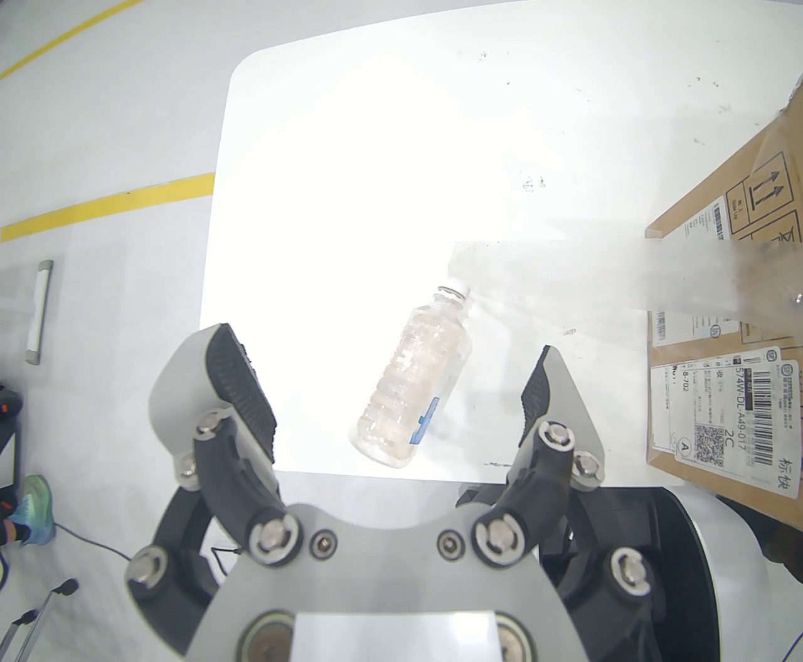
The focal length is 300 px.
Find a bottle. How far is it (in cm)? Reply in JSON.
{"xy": [416, 382], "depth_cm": 26.2}
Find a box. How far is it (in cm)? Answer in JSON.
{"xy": [717, 407], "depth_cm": 18.2}
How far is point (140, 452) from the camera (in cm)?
104.3
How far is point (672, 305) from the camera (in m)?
0.27
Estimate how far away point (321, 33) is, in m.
1.17
